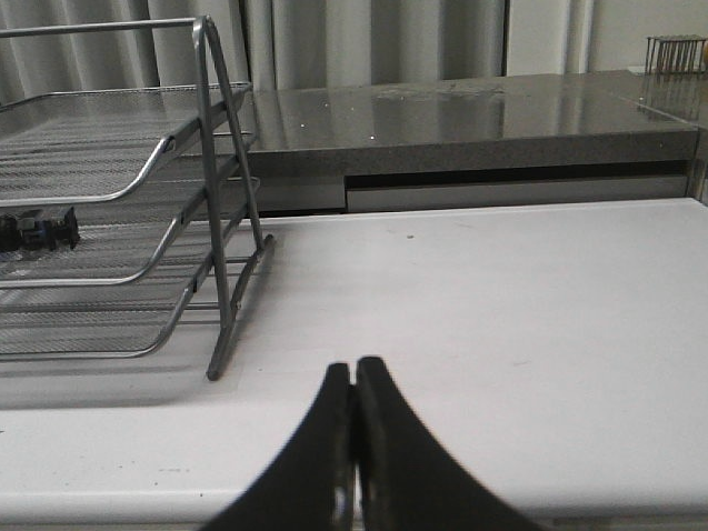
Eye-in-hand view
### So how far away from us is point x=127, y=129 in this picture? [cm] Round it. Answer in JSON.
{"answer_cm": 57}

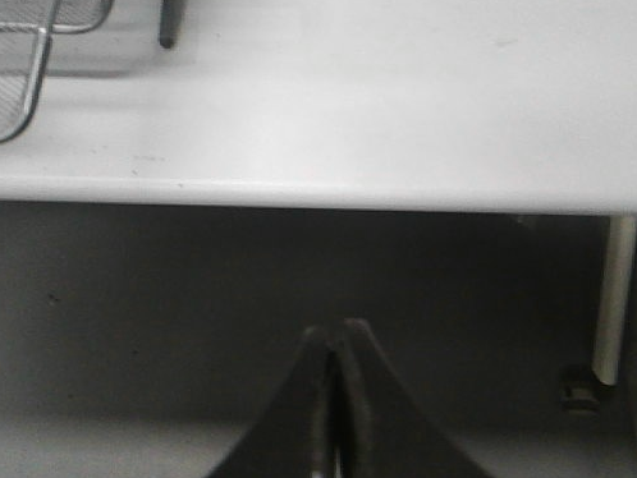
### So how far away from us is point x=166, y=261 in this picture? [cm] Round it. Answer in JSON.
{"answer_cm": 124}

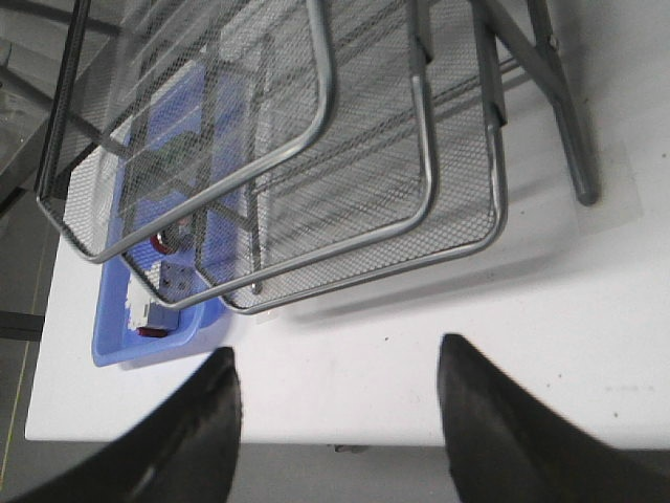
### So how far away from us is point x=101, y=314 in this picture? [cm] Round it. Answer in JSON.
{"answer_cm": 64}

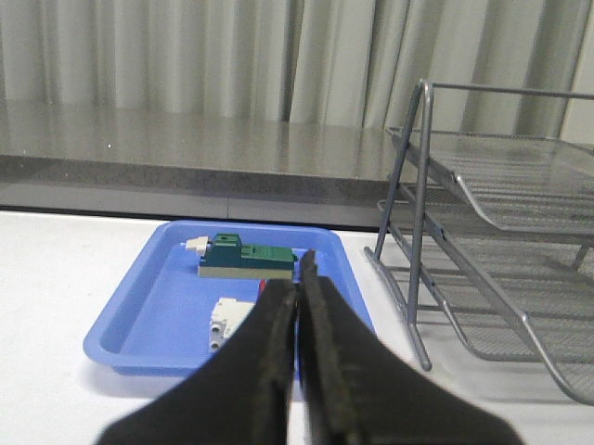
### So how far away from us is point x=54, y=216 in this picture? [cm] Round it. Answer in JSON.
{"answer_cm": 74}

